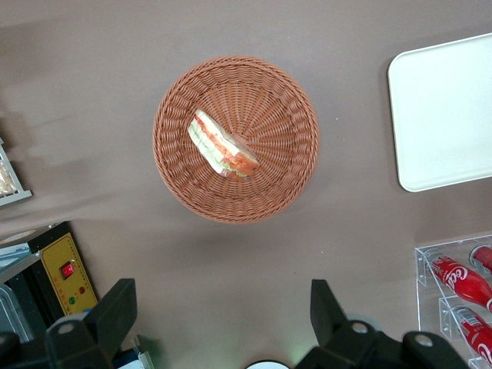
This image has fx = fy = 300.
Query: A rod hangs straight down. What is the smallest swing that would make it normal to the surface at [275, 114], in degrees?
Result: 3
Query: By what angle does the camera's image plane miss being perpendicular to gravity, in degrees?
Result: 12
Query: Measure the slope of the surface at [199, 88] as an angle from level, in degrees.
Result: 49
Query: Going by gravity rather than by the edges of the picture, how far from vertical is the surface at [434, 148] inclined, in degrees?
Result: 90
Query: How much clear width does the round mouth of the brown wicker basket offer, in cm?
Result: 27.5
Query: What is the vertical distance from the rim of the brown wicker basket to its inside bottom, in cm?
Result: 4.5
